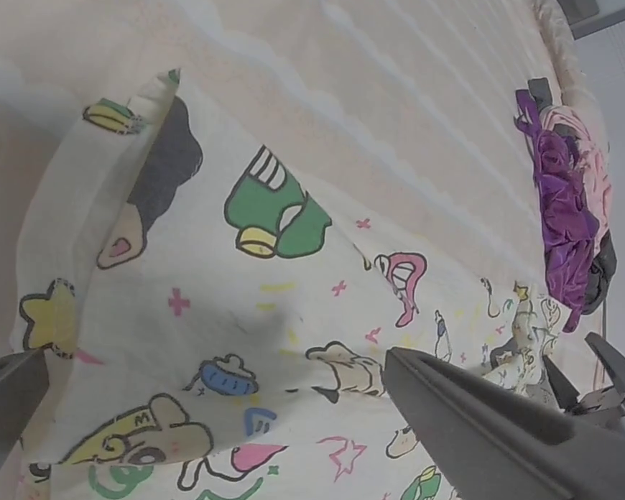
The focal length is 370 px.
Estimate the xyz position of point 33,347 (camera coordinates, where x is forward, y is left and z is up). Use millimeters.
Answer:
(85, 75, -31)

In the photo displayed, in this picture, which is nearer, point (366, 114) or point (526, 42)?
point (366, 114)

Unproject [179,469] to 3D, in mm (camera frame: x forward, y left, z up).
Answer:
(111, 39, -74)

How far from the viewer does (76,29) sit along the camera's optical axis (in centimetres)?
9.8

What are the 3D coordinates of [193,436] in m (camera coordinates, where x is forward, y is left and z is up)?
(0.096, 0.030, -0.052)

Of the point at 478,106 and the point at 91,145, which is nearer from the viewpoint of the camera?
the point at 91,145

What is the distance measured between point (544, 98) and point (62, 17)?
836mm

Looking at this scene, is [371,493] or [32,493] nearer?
[32,493]

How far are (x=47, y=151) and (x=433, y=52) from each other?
34.2cm

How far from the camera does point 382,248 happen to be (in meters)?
0.216

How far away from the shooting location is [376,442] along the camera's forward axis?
0.603 ft

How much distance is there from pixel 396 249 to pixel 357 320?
6.0cm

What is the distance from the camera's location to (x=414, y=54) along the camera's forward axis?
29.0 cm

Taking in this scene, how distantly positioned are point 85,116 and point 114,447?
9.8 cm

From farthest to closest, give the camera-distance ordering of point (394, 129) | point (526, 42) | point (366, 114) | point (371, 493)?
point (526, 42), point (394, 129), point (366, 114), point (371, 493)

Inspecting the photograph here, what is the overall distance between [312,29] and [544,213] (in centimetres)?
51.6

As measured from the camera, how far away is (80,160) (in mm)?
97

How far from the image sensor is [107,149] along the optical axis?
0.101 metres

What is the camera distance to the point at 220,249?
127mm

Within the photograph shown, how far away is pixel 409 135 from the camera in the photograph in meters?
0.259

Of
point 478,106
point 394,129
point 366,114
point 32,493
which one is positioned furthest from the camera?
point 478,106

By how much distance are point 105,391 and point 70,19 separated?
0.124 meters

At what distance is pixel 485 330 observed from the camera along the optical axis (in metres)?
0.330
